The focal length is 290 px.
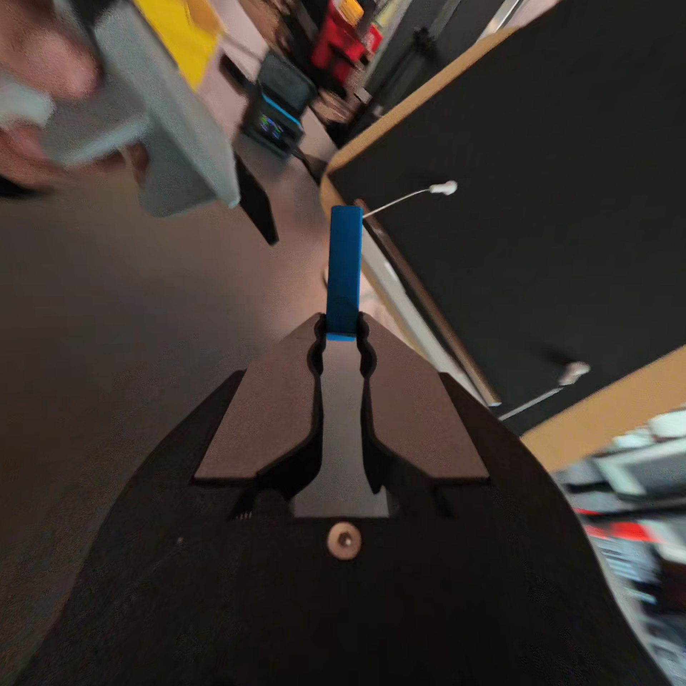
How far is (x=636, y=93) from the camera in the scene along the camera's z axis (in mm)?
234

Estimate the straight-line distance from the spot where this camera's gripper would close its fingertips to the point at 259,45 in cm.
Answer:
79.5

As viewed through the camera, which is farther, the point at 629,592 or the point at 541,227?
the point at 629,592

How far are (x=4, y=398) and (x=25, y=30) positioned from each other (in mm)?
142

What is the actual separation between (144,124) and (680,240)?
36.1cm

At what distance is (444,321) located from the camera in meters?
0.250

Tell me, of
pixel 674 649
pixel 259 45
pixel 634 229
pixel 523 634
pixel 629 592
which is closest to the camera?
pixel 523 634

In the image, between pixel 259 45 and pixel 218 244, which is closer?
pixel 218 244

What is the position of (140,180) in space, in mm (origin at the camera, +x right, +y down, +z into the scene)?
(-109, -88, 155)

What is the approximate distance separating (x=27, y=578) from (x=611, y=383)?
0.369 meters

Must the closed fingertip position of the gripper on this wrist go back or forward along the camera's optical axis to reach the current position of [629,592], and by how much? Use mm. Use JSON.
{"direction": "forward", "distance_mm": 351}

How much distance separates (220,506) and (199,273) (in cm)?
22.0

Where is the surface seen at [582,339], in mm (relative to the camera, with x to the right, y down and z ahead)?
(198, -3, 237)

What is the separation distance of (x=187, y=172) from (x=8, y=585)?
0.628 ft

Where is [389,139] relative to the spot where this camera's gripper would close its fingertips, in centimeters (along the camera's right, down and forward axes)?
(4.2, -16.8, 10.5)

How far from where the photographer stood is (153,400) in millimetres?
170

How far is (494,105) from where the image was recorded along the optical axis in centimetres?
24.3

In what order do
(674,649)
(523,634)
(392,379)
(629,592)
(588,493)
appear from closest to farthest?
(523,634) < (392,379) < (629,592) < (588,493) < (674,649)

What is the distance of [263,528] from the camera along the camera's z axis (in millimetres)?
51

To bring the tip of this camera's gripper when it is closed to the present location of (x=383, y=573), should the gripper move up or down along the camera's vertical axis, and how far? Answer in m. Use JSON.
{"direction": "down", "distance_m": 0.051}

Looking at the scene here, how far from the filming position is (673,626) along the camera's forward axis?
5.378 ft

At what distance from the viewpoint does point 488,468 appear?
0.066m

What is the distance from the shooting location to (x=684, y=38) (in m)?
0.235

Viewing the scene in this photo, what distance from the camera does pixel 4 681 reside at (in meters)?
0.100

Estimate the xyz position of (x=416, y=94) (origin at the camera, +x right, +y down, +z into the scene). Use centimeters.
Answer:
(6.5, -22.0, 25.5)

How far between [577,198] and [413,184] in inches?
5.23

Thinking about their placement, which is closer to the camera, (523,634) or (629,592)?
(523,634)
